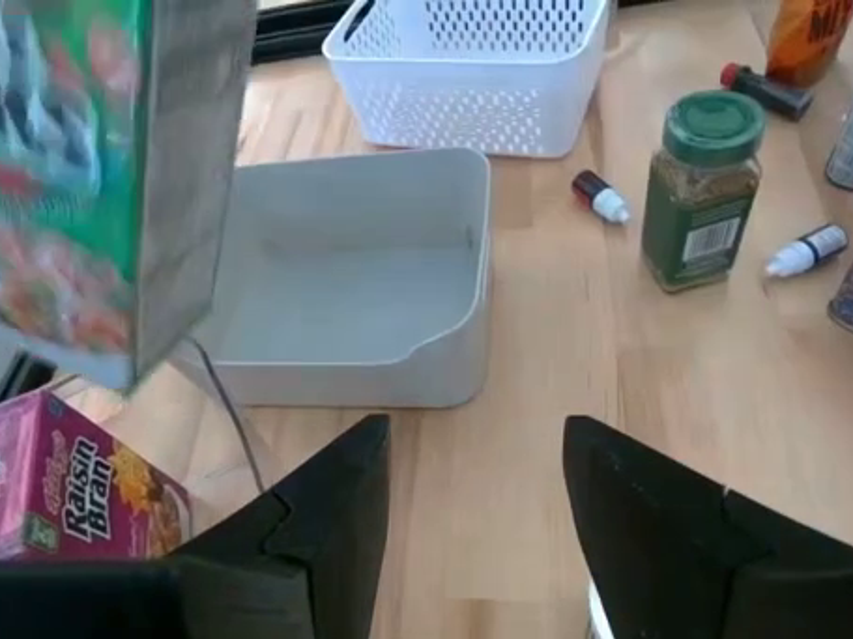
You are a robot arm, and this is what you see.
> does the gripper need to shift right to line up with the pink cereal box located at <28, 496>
nope
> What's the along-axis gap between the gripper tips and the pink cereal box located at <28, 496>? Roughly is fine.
approximately 4 in
